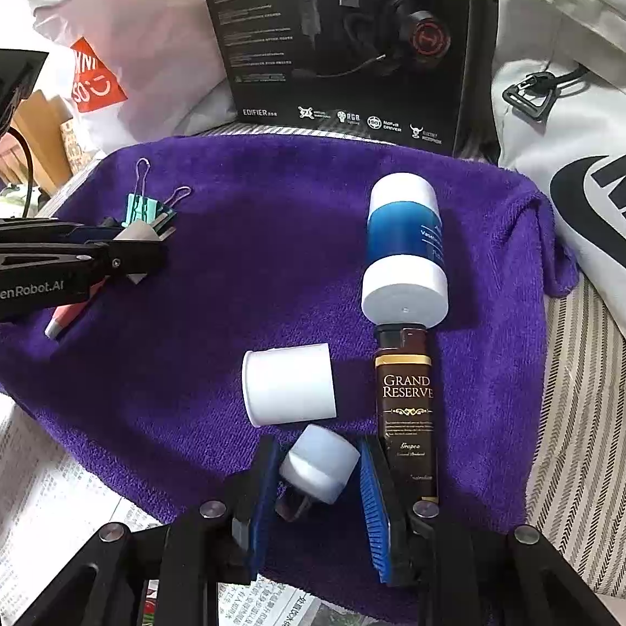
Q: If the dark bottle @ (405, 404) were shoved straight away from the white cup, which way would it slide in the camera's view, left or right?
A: Right
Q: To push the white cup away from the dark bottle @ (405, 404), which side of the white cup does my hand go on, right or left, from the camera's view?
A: Right
